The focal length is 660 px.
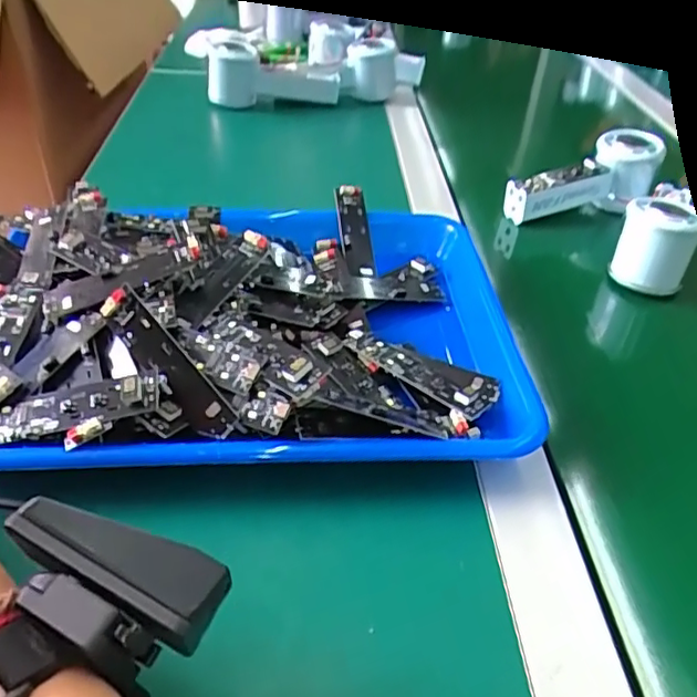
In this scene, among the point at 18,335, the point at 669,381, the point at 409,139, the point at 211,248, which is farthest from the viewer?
the point at 409,139

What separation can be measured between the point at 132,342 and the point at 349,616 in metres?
0.169

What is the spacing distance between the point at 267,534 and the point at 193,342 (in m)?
0.105

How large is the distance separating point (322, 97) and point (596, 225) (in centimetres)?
37.2

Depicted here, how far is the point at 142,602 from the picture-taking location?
0.658ft

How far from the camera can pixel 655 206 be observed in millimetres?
495

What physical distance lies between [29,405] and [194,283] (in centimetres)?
10.7

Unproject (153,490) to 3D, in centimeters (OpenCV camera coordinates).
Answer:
(-9.1, 6.6, 30.5)

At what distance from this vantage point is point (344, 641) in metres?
0.274

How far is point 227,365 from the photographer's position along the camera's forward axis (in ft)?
1.072

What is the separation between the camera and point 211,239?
399 millimetres

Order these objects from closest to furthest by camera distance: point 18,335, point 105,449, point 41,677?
point 41,677 < point 105,449 < point 18,335

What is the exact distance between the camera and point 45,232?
1.340 ft

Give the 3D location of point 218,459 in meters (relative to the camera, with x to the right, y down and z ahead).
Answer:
(-0.062, 0.053, 0.313)

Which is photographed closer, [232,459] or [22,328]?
[232,459]

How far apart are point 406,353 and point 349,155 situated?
1.781 feet

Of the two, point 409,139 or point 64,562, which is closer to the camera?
point 64,562

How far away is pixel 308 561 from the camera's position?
0.296m

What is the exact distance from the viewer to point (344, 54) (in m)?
0.831

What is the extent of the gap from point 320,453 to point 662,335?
35.3 centimetres

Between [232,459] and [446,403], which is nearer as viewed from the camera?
[232,459]

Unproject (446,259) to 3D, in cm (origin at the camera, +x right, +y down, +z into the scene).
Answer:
(7.6, -6.9, 51.0)

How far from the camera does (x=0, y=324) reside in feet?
1.179
